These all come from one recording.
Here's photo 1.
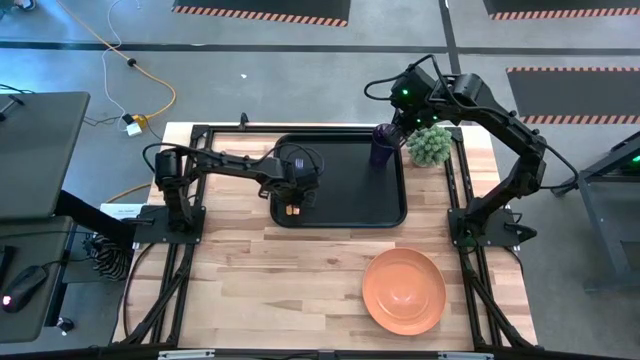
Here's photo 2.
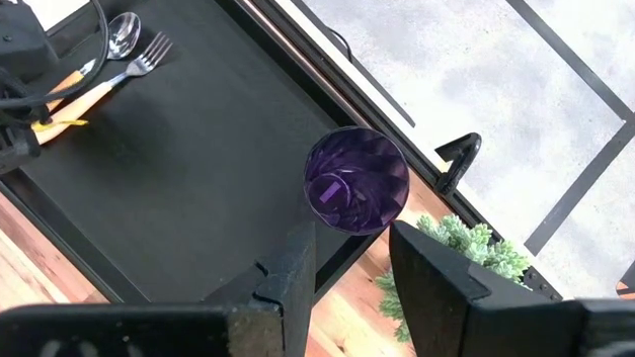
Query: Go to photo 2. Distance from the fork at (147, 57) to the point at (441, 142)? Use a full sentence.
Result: A string stretched from the point at (441, 142) to the fork at (147, 57) would measure 1180mm.
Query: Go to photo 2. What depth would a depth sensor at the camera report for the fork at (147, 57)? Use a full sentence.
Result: The fork at (147, 57) sits 425mm from the camera.
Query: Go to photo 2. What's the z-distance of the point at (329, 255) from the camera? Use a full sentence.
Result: Seen from the camera, the point at (329, 255) lies at a depth of 418mm.
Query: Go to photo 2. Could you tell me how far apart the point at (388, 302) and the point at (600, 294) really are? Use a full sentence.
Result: The straight-line distance between the point at (388, 302) and the point at (600, 294) is 1540mm.
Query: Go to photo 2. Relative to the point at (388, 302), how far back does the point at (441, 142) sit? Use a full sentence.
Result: The point at (441, 142) is farther from the camera than the point at (388, 302) by 1013mm.
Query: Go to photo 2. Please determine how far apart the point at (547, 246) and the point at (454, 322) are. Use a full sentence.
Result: The direct distance between the point at (547, 246) and the point at (454, 322) works out to 1599mm.
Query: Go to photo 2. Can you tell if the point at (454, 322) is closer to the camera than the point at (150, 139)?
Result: yes
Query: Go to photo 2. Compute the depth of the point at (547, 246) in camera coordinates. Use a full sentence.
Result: The point at (547, 246) is at a depth of 1337mm.
